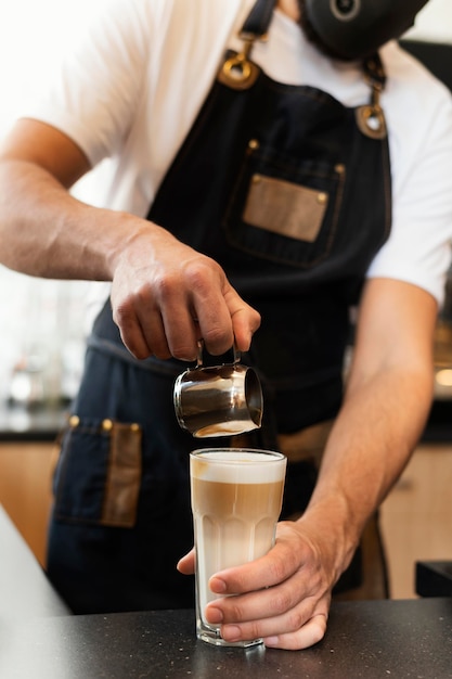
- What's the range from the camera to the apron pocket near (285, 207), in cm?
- Around 155.6 cm.
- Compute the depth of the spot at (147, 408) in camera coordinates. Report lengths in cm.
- I'd say 151.3 cm.
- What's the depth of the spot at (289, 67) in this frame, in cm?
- I'd estimate 158.4 cm.
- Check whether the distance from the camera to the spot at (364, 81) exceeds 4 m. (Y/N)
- N
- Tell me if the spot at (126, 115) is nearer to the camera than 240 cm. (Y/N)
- Y
